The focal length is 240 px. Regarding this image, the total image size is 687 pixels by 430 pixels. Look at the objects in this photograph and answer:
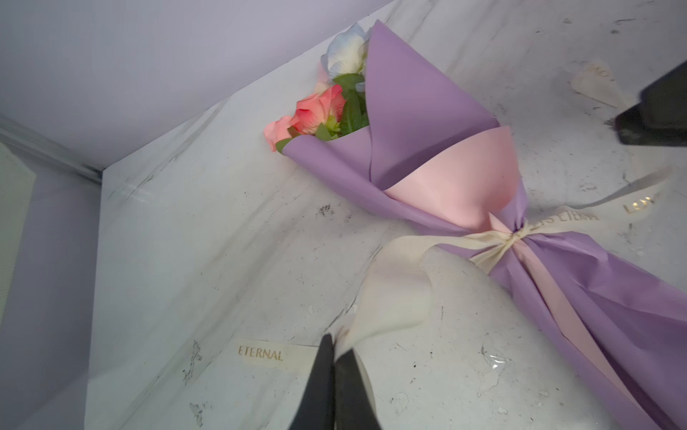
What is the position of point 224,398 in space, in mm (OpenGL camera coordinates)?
(-134, -207, -288)

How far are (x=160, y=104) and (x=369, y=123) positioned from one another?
16.78 inches

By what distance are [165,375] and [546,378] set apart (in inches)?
17.04

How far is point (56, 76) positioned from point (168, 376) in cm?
46.9

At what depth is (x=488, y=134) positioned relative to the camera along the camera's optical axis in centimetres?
18.4

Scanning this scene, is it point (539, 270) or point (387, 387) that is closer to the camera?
point (539, 270)

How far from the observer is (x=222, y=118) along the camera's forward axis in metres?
0.464

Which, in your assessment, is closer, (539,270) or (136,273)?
(539,270)

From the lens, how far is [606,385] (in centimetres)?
16.5

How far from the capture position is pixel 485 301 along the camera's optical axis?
0.253 metres

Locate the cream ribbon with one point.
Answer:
[393, 294]

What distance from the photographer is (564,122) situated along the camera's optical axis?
0.966ft

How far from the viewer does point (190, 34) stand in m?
0.403

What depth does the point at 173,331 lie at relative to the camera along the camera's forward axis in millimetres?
337

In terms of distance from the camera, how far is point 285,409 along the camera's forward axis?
26.8 cm

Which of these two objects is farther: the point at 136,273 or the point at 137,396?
the point at 136,273

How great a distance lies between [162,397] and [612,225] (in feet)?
1.798

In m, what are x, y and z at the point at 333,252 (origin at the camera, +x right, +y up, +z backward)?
(-0.005, -0.049, -0.315)
